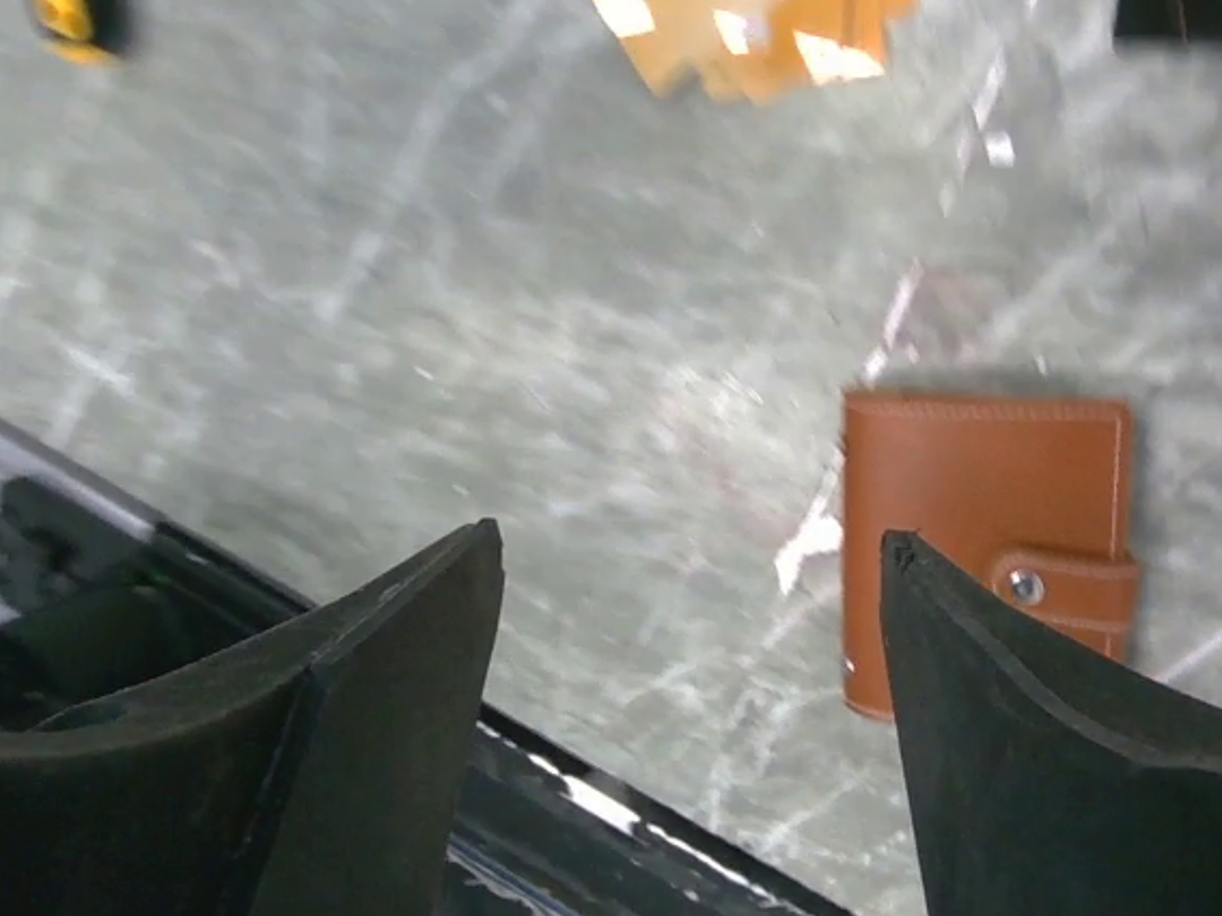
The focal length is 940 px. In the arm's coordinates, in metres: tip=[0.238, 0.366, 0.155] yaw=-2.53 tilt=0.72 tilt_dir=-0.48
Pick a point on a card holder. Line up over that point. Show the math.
Card holder: at (996, 475)
Spot straight below the gripper: (876, 388)
Error right in the image ≈ 0.035 m
Error up in the image ≈ -0.021 m
Image right, in the arm's axes = (cos(yaw), sin(yaw)) = (cos(-2.53), sin(-2.53)) = (-0.819, -0.574)
Image up, in the arm's axes = (-sin(yaw), cos(yaw)) = (0.574, -0.819)
Move = error right × image right + error up × image up = 0.035 × (-0.819, -0.574) + (-0.021) × (0.574, -0.819) = (-0.041, -0.003) m
Target = tip + move = (0.238, 0.366) + (-0.041, -0.003) = (0.197, 0.363) m
Length of the move = √((-0.041)² + (-0.003)²) = 0.041 m
Lined up before the move (within 0.02 m)? 0.041 ≥ 0.02, so no
